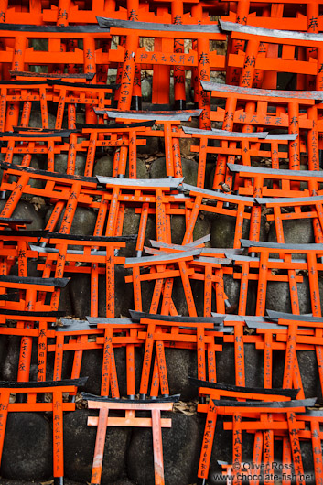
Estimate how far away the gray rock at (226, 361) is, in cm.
432.0
